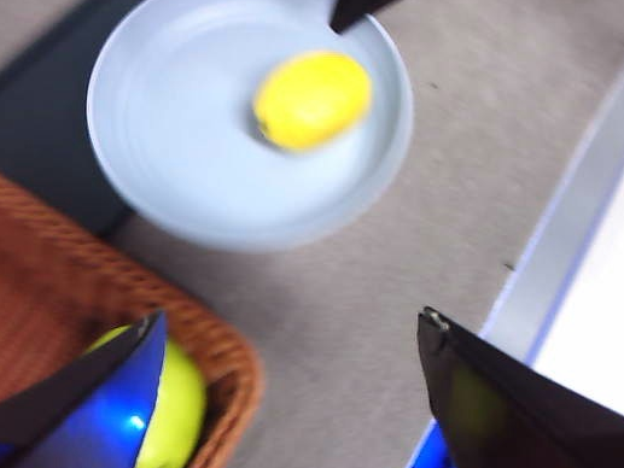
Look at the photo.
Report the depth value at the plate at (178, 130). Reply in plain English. The plate at (178, 130) is at a depth of 0.377 meters.
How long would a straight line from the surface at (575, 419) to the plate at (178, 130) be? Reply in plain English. The surface at (575, 419) and the plate at (178, 130) sit about 0.337 meters from each other.
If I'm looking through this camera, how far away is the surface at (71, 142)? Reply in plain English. Along the camera's viewing axis, the surface at (71, 142) is 0.411 meters out.
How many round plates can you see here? Just one.
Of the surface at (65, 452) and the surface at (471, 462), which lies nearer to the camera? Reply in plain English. Measured from the camera, the closer of the surface at (65, 452) and the surface at (471, 462) is the surface at (65, 452).
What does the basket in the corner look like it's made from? It looks like it's woven from brown wicker or a similar material.
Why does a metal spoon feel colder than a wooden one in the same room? Metal conducts heat away from your hand faster than wood does, so it feels colder even at the same temperature.
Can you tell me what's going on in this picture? A gripper's dark fingers reach in over a grey surface where a pale plate holds a yellow, lemon-like object, next to a brown woven basket with a yellow-green object in it.
